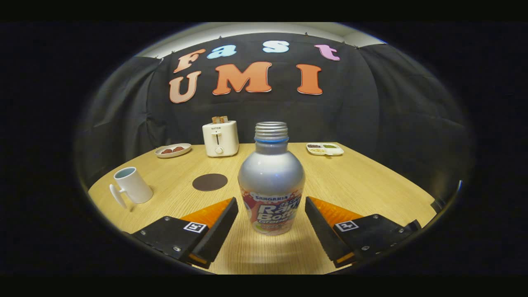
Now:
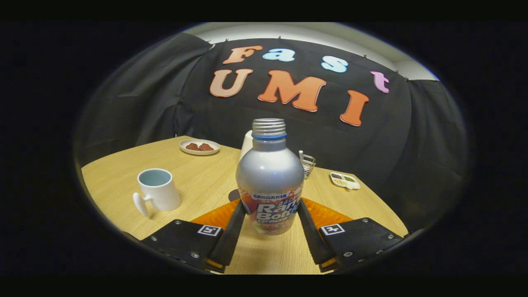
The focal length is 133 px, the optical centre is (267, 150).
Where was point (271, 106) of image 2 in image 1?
[227, 97]
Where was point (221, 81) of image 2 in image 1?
[177, 89]
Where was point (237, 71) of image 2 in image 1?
[188, 76]
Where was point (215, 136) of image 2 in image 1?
[188, 139]
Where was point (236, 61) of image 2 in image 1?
[185, 67]
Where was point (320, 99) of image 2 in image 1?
[271, 78]
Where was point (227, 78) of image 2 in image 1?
[181, 85]
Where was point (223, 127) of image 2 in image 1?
[192, 129]
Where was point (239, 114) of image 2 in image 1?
[201, 112]
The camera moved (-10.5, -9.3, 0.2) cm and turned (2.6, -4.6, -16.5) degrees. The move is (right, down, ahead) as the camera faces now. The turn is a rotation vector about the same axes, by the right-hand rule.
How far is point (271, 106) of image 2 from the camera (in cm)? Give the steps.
Match in image 1: (227, 97)
Lens distortion: too large to triangulate
Depth ≈ 82.9 cm
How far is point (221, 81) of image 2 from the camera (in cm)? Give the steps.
Match in image 1: (177, 89)
Lens distortion: too large to triangulate
Depth ≈ 84.3 cm
